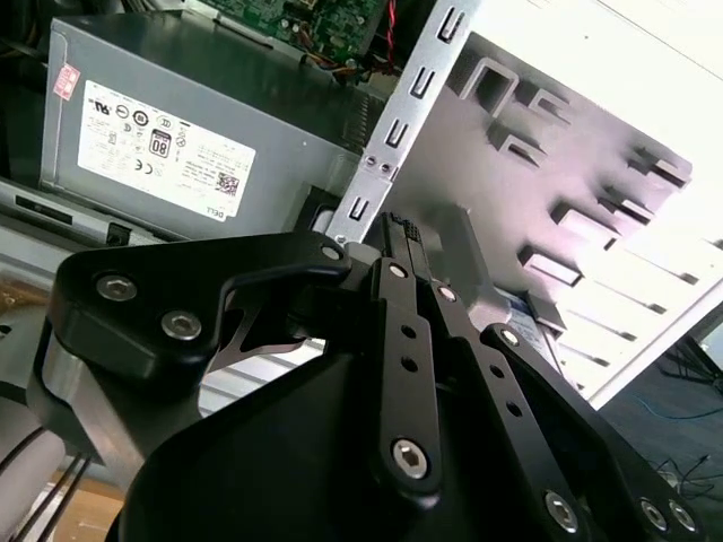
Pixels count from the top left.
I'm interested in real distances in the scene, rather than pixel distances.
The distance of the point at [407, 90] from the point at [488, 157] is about 20.0 cm.
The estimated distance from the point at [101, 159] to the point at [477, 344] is 19.6 cm.
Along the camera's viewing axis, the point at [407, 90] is 17.4 cm out.
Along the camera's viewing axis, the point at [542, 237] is 38.9 cm out.
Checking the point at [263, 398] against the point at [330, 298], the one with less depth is the point at [263, 398].
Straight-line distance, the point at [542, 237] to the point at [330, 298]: 32.6 cm.
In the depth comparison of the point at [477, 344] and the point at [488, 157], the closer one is the point at [477, 344].
